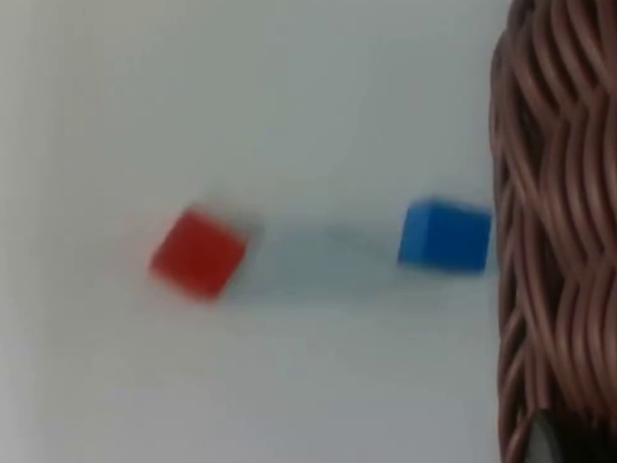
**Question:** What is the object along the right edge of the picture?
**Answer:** A brown woven wicker object, possibly a basket

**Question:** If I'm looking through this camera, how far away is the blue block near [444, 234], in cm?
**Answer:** 32.3

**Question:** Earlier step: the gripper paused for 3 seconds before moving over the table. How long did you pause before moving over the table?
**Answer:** 3 seconds

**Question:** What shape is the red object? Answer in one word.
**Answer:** Cube

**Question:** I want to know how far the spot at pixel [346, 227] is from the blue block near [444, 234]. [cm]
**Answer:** 4.5

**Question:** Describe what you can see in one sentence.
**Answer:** A red block and a blue block sit on a pale surface beside a brown woven wicker object.

